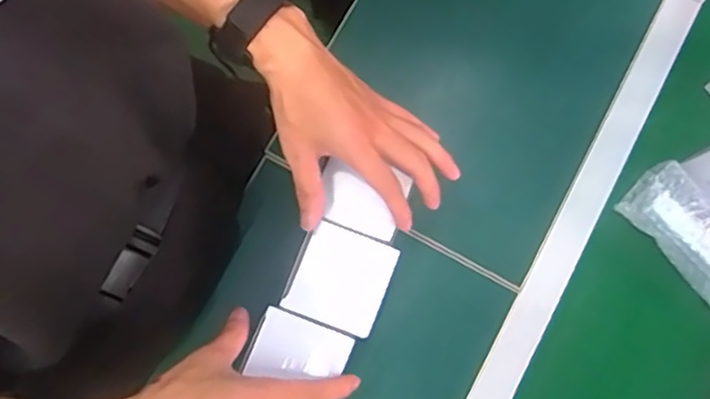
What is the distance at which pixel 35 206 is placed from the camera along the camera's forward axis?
0.338 metres

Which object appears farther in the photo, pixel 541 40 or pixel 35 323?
pixel 541 40

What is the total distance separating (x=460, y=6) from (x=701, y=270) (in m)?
0.398

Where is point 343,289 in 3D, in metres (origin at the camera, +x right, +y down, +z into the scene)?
(-0.008, 0.069, 0.506)

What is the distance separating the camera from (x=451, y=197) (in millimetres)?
698

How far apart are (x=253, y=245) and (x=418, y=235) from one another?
0.570 ft

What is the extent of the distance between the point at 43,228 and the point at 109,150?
0.172ft

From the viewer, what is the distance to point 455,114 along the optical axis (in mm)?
736

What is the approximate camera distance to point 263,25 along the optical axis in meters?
0.448

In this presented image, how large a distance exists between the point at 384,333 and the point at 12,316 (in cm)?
41.9

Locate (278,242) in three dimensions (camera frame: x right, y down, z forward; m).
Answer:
(-0.079, 0.045, 0.698)

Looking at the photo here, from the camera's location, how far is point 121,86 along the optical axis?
35.6 cm

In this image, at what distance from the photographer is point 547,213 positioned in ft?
2.230

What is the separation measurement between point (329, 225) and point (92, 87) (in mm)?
218

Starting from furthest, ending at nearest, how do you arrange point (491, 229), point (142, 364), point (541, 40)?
1. point (541, 40)
2. point (491, 229)
3. point (142, 364)

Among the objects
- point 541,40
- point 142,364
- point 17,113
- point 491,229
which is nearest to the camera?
point 17,113

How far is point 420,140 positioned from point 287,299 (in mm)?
157

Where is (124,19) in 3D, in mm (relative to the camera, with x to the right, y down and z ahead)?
(-114, -89, 340)

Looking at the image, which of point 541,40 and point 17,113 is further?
point 541,40

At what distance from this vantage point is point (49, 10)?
0.296 m

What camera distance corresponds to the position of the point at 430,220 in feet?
2.254

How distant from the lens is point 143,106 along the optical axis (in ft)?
1.247

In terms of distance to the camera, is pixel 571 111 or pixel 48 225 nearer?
pixel 48 225
